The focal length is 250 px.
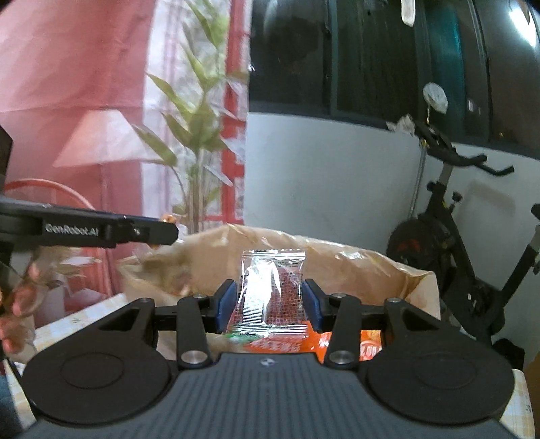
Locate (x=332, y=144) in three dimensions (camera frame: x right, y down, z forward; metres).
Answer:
(0.333, -0.402, 1.212)

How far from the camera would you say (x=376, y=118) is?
1.351 metres

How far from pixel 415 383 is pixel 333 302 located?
58 millimetres

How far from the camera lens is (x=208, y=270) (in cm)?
34.2

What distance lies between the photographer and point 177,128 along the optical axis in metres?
0.603

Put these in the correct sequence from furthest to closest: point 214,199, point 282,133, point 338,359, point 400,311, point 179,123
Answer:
point 282,133, point 214,199, point 179,123, point 400,311, point 338,359

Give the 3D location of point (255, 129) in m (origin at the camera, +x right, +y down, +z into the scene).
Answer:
(-0.053, -0.418, 1.074)

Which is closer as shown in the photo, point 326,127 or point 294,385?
point 294,385

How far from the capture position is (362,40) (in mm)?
1228

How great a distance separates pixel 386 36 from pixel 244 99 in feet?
4.420

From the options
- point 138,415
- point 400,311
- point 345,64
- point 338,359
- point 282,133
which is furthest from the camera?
point 345,64

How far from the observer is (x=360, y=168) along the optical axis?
128.6cm

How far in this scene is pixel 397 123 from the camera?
4.426 feet

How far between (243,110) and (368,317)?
32.00 inches

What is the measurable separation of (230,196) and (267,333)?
723 millimetres

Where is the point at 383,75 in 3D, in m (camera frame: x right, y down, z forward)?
(0.755, -0.967, 1.310)

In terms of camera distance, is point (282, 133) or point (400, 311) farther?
point (282, 133)

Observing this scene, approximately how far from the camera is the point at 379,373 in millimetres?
47

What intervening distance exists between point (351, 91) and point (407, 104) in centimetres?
45.8

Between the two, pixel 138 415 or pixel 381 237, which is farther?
pixel 381 237

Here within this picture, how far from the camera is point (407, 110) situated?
138.2cm

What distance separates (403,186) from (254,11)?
53.67 inches

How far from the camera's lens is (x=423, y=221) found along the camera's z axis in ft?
3.632
